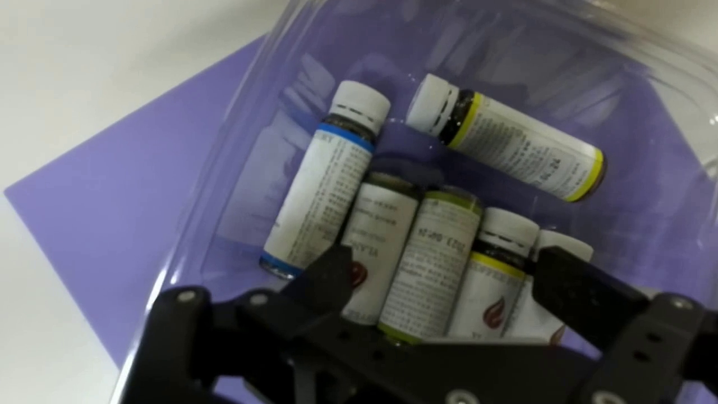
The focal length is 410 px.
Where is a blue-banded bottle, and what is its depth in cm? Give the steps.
Location: (319, 193)
Edges: (284, 277), (369, 87)
Size in pixels = √((369 − 284)² + (277 − 87)²) = 208 px
Physical size ≈ 7.8 cm
Distance from the camera = focal length × physical size / size in pixels = 410 × 7.8 / 208 = 15.4 cm
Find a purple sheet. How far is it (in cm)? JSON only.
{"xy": [123, 191], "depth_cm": 17.0}
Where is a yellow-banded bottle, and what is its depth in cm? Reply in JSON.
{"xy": [508, 137], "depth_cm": 15.8}
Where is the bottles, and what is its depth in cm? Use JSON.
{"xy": [429, 263], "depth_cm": 15.0}
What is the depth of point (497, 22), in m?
0.182
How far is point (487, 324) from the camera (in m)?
0.150
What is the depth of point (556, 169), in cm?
15.9
